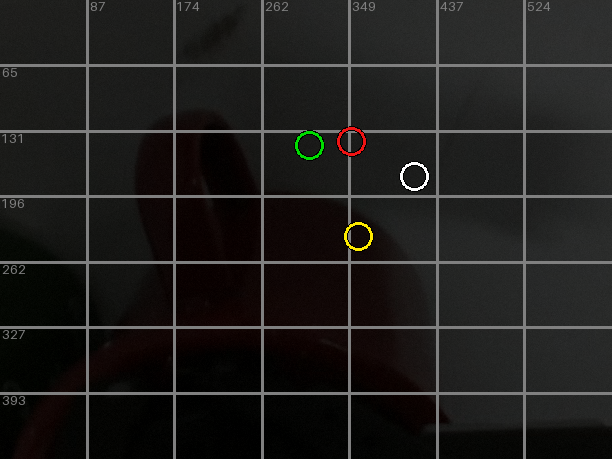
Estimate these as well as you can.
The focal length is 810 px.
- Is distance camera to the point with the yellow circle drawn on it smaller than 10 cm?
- No.
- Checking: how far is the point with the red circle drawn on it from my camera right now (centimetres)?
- 22.9 cm.
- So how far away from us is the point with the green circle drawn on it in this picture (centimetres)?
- 23.0 cm.
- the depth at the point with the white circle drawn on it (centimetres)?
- 23.1 cm.
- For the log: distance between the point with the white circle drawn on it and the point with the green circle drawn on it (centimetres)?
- 3.1 cm.
